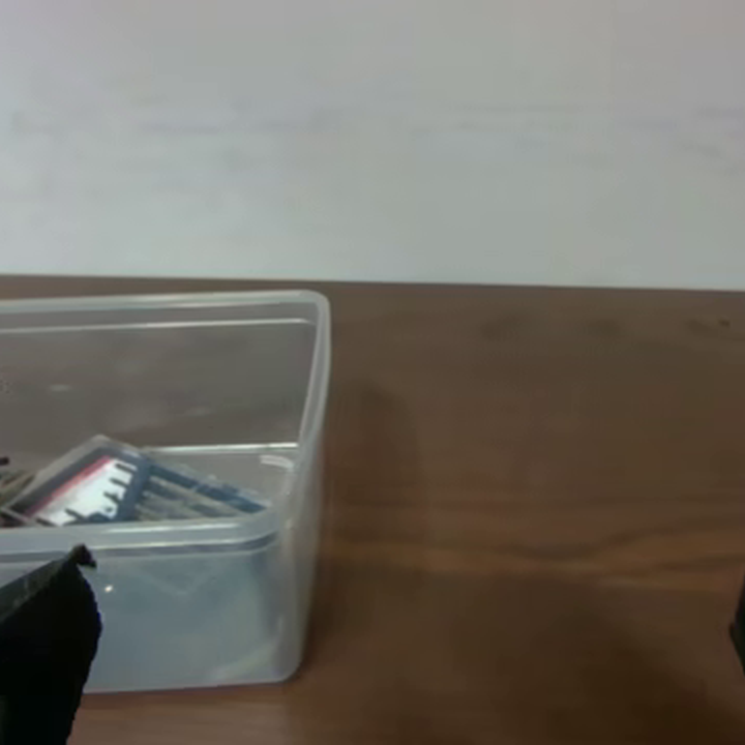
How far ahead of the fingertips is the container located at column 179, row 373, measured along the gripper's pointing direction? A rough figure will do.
0.28 metres
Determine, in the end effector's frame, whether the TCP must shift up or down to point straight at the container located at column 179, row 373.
down
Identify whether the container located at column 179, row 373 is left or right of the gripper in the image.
left
